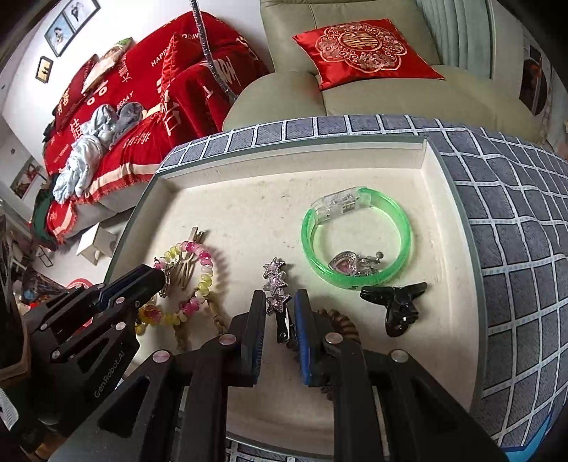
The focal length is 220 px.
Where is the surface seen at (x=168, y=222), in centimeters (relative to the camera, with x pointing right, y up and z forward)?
(-12.1, 2.2, 22.0)

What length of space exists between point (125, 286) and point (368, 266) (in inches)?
6.90

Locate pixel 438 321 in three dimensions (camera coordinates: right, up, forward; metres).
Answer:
(0.100, -0.049, 0.102)

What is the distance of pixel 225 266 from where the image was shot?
16.7cm

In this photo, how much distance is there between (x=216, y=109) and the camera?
0.58 meters

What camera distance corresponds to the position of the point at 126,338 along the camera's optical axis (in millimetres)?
90

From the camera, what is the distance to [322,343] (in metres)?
0.08

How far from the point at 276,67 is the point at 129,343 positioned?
104.0 cm

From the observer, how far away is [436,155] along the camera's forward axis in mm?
124

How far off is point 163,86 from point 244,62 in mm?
452

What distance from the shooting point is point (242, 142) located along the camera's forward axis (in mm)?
263

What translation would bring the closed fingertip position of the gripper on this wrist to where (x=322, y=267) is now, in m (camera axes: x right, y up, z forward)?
(0.026, 0.021, 0.002)

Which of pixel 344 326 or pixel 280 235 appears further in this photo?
pixel 280 235

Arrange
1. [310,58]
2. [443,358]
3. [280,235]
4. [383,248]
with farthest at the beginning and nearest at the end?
[310,58]
[280,235]
[383,248]
[443,358]

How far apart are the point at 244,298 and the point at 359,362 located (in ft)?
0.33

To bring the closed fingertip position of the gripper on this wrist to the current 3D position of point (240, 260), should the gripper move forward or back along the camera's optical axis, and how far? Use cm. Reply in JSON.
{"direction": "forward", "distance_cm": 3.6}

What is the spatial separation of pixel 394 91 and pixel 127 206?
1.37 m

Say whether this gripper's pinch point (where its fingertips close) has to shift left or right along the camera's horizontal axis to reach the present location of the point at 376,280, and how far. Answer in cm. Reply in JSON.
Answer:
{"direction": "right", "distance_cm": 5.5}

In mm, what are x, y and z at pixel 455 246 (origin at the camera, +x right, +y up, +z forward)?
(113, -2, 105)

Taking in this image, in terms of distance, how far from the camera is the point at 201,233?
0.624 ft

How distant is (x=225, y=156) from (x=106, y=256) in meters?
1.52

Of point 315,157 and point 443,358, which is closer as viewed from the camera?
point 443,358

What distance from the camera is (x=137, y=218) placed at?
206mm

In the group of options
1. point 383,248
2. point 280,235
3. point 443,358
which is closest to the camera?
point 443,358

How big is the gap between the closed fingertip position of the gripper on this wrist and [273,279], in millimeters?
20

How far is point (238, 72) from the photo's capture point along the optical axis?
2.534ft
